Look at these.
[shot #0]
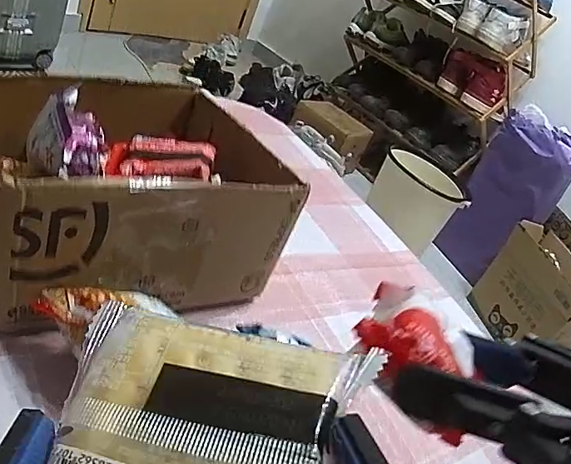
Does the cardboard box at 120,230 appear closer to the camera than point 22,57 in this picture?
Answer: Yes
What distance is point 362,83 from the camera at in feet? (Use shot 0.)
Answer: 8.3
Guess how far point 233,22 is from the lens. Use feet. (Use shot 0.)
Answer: 11.2
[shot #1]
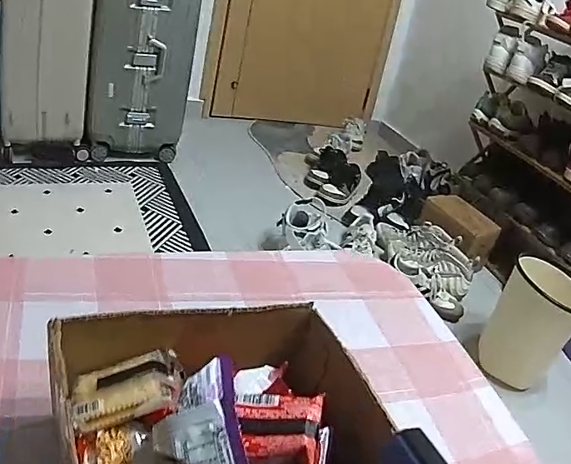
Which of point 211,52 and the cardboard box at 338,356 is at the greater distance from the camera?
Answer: point 211,52
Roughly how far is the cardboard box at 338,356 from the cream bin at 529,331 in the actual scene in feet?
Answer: 4.2
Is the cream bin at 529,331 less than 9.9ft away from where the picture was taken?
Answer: Yes
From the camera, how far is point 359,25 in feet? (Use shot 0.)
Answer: 7.8
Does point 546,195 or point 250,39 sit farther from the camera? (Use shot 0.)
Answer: point 250,39
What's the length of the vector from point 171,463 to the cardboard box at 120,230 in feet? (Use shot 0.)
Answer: 0.8
